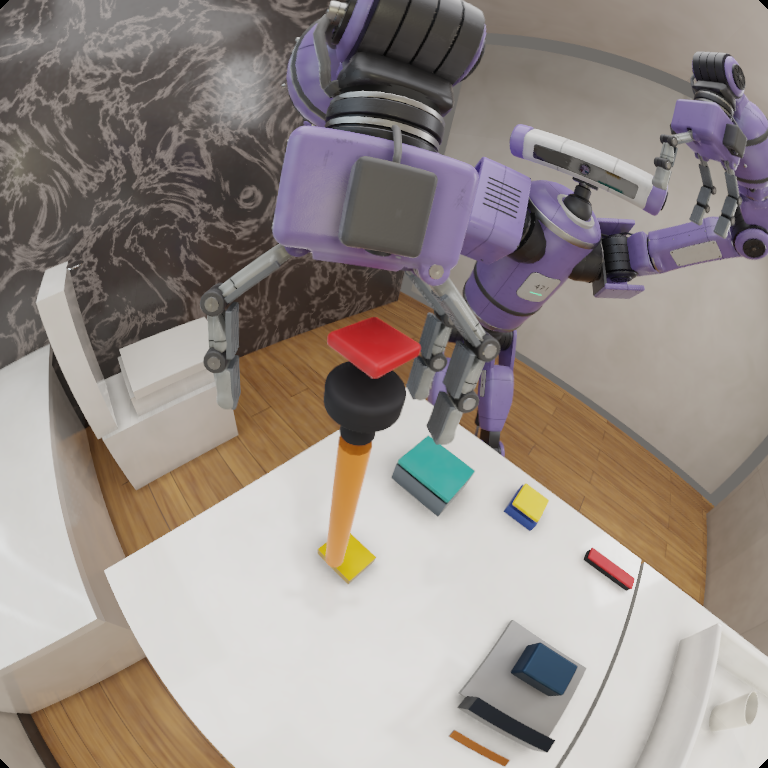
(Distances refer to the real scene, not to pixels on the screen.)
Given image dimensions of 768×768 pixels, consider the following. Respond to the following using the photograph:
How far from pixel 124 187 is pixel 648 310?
3173 millimetres

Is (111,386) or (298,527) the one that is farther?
(111,386)

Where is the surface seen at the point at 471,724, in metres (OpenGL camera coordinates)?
(0.107, -0.418, -0.227)

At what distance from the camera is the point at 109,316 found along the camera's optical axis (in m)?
1.13

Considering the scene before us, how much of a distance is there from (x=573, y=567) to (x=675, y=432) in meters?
2.52

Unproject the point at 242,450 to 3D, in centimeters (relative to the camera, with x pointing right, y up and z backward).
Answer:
(-68.4, -32.1, -144.0)

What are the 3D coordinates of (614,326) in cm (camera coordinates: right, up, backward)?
(176.1, 43.9, -201.0)

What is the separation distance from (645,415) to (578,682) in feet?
8.46

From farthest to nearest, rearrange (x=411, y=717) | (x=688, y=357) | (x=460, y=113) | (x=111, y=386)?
1. (x=460, y=113)
2. (x=688, y=357)
3. (x=111, y=386)
4. (x=411, y=717)

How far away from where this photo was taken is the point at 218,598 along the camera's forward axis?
310 mm

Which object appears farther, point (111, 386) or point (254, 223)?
point (254, 223)

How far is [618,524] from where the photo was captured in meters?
1.43

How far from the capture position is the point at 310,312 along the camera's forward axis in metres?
2.22

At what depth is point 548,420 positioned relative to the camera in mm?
2041

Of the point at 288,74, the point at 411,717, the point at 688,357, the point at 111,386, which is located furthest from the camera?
the point at 688,357

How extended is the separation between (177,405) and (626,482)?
260.9cm

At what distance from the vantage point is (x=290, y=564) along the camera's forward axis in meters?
0.37

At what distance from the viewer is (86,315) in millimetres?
1025

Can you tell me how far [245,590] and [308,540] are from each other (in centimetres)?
11.5

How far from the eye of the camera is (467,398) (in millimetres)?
191

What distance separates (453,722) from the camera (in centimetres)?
23.0

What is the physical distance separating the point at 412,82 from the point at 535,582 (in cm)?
57.9

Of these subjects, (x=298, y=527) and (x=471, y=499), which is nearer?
(x=298, y=527)
